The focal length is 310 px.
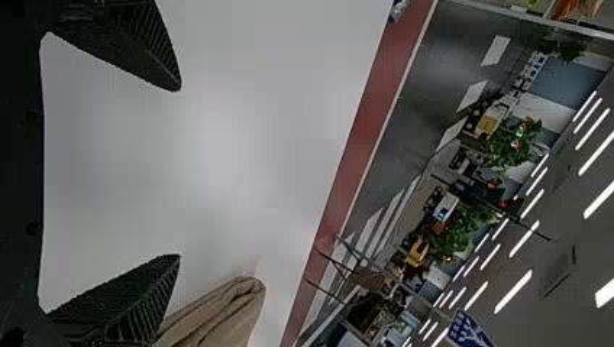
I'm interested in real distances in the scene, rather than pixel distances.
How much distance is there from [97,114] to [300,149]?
0.283 meters

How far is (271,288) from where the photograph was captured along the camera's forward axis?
67.6 centimetres

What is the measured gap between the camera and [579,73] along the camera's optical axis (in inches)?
355.28

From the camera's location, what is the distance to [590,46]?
28.881 feet

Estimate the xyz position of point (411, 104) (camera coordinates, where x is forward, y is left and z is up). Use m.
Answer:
(3.671, -1.228, 0.792)

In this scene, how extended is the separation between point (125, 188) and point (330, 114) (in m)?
0.310

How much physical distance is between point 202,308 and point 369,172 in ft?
11.117

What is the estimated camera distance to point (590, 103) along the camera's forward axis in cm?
879.5

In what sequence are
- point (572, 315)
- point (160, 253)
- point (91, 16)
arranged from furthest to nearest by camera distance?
point (572, 315) → point (160, 253) → point (91, 16)

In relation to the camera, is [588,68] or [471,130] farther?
[588,68]

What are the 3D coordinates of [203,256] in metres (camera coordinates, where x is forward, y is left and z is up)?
(0.411, 0.136, -0.111)

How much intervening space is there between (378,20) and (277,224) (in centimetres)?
35.7

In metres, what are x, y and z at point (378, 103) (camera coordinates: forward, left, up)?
(2.858, -0.651, 0.629)

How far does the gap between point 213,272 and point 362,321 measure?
8.831 m

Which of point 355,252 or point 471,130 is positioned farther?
point 471,130

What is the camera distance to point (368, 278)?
3726 mm

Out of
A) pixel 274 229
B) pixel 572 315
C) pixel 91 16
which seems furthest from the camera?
pixel 572 315

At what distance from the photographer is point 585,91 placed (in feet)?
29.260

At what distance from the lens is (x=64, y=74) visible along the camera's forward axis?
19.2 centimetres

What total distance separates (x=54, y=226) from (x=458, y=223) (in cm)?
1101.0

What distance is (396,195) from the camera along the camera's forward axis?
18.243 ft

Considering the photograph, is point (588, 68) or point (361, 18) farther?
point (588, 68)

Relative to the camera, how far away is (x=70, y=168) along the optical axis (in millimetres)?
223
